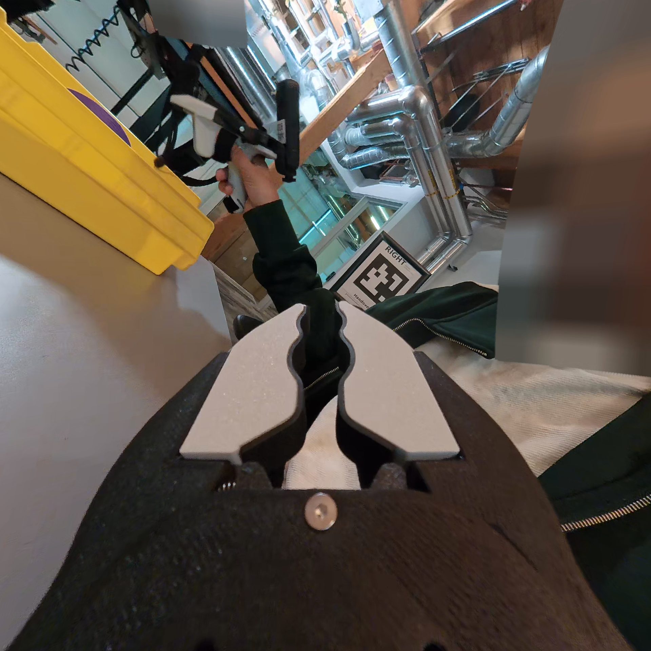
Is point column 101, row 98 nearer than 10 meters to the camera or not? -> yep
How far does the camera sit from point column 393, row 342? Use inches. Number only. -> 3.9
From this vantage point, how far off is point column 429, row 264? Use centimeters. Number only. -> 334.1
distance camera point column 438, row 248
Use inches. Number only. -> 129.4
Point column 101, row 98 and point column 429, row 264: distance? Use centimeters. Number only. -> 585.1
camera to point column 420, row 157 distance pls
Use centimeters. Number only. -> 263.8
